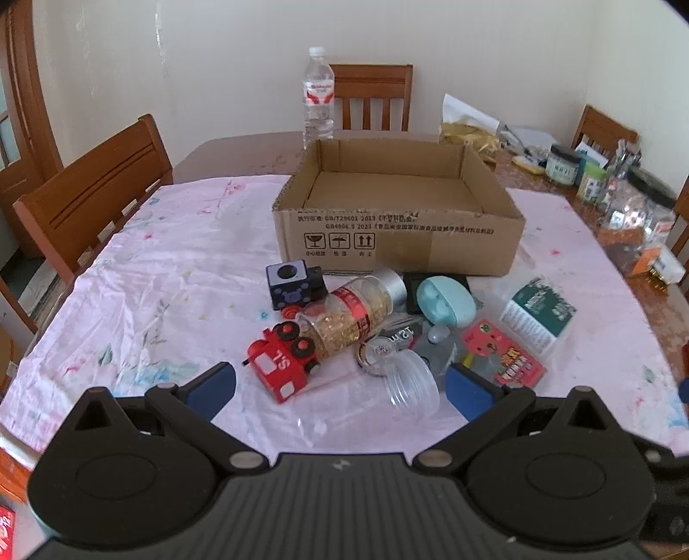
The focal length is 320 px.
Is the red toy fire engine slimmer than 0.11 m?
yes

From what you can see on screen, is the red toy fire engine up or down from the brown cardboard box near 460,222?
down

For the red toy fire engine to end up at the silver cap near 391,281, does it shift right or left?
right

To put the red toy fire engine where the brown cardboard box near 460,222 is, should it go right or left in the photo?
right

